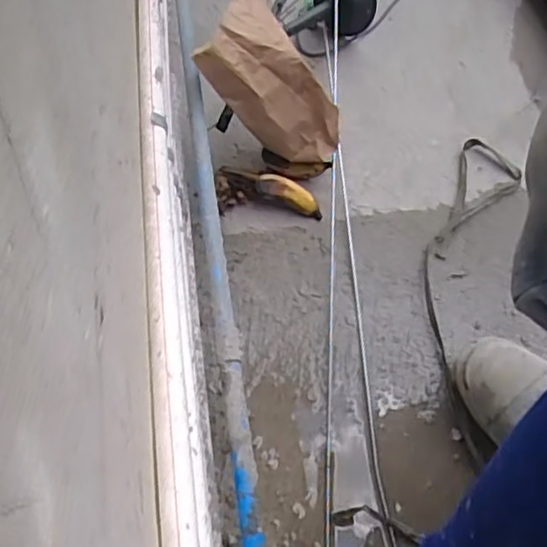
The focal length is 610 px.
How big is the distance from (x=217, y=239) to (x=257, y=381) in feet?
0.64

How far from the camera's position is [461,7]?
1.10 meters

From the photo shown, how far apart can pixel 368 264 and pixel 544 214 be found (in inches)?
16.32

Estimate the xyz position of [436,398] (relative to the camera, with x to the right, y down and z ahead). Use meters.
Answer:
(0.189, 0.145, 0.742)

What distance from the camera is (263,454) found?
71.1cm

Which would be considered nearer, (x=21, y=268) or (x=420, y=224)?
(x=21, y=268)

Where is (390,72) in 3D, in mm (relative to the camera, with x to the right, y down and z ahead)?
(191, -332, 1012)

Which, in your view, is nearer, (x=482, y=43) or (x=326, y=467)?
(x=326, y=467)

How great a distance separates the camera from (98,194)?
34.5 centimetres

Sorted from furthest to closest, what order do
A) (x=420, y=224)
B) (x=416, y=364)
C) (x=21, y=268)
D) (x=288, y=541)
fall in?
1. (x=420, y=224)
2. (x=416, y=364)
3. (x=288, y=541)
4. (x=21, y=268)

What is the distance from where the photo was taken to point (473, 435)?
0.72 metres

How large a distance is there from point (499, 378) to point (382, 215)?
288 mm

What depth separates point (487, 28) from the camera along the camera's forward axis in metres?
1.09

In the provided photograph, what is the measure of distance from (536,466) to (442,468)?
1.155 ft

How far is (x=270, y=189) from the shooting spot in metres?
0.84

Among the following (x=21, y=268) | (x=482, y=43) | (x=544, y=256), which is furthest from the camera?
(x=482, y=43)

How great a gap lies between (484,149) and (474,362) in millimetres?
386

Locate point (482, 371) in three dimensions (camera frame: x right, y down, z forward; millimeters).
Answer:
(223, 104, 685)

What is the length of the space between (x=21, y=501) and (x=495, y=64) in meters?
1.07

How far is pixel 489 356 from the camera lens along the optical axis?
0.70m

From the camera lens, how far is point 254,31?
28.42 inches

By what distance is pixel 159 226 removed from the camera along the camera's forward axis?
0.53 meters

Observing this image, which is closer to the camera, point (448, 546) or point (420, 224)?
point (448, 546)
